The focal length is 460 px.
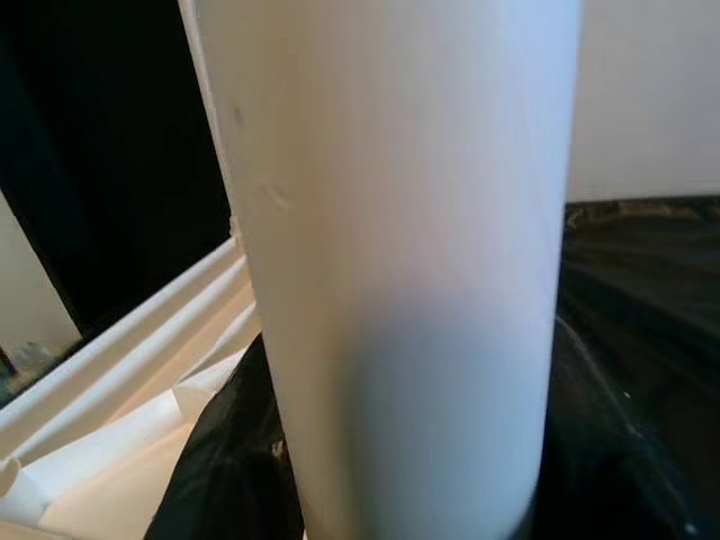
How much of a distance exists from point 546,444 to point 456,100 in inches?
1.76

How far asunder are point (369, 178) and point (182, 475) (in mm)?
46

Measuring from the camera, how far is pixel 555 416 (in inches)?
2.31

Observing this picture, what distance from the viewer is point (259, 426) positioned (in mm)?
62

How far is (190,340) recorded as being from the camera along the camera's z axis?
0.550 meters

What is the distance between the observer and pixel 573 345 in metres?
0.068

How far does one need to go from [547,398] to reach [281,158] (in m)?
0.047

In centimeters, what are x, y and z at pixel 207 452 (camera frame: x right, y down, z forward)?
(-2.0, 2.5, 6.0)

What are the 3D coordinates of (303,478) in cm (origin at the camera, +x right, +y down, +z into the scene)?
(-0.8, 2.9, 6.1)

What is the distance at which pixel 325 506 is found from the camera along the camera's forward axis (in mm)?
61

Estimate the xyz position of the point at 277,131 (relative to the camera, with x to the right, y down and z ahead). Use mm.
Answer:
(-10, -16, 55)

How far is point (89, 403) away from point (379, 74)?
49.9 centimetres

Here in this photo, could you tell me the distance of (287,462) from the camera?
61 mm

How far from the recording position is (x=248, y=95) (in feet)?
0.180

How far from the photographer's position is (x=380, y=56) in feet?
0.163

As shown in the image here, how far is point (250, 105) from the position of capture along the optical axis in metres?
0.055

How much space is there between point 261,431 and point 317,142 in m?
0.039

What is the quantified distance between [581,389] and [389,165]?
0.039 meters
